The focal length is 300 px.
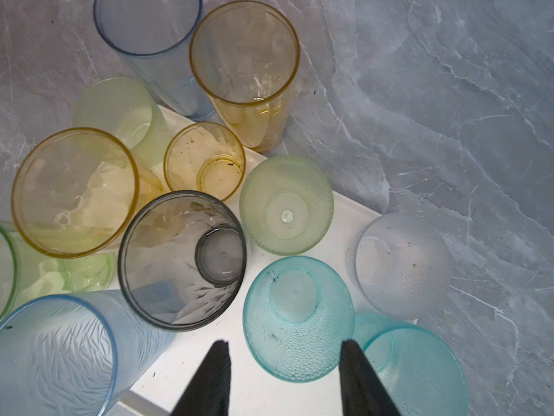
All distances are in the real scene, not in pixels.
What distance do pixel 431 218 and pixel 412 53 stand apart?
0.197 m

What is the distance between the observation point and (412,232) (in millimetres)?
239

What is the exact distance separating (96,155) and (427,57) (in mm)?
381

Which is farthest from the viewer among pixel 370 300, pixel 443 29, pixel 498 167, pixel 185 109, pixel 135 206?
pixel 443 29

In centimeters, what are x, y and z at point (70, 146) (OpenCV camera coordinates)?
(-14.5, -4.1, 21.7)

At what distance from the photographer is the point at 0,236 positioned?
21.1 centimetres

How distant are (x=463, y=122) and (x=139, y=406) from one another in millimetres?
462

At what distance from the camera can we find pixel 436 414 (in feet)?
0.699

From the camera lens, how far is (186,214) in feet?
0.822

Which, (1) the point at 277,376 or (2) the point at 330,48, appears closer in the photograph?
(1) the point at 277,376

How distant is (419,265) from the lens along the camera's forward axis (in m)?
0.237

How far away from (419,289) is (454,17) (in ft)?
1.139

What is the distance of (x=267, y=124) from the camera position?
26.3 cm

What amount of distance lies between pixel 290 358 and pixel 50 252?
17.3cm

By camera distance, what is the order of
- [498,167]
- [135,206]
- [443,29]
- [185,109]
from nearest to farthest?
[135,206] < [185,109] < [498,167] < [443,29]

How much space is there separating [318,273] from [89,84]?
35.2 centimetres

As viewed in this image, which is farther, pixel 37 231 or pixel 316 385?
pixel 316 385

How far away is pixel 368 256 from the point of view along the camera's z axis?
23.9 cm

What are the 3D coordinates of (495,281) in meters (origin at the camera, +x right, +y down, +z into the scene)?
(0.243, 0.076, 0.330)

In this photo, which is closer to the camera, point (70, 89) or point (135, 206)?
point (135, 206)

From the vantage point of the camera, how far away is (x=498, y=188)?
342 millimetres

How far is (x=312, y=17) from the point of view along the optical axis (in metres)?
0.376

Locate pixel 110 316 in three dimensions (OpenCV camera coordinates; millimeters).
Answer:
(-106, 65, 204)
